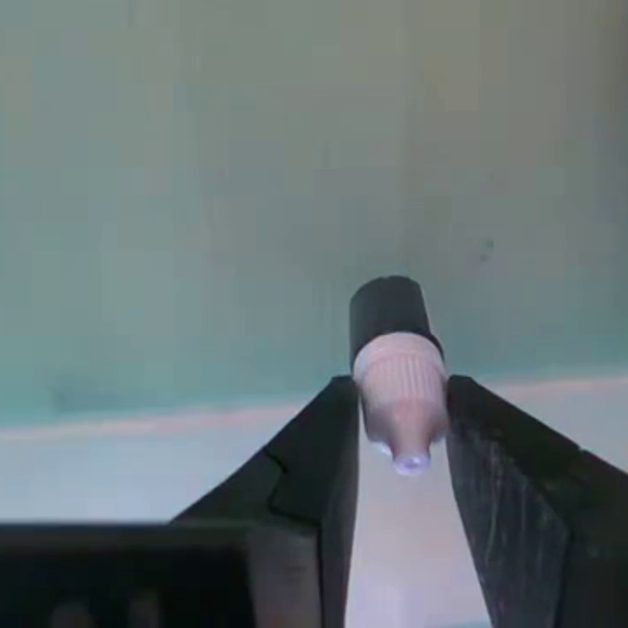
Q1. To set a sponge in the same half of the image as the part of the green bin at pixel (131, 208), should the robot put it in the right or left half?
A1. left

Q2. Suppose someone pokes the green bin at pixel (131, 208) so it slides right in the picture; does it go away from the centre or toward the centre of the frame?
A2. toward the centre

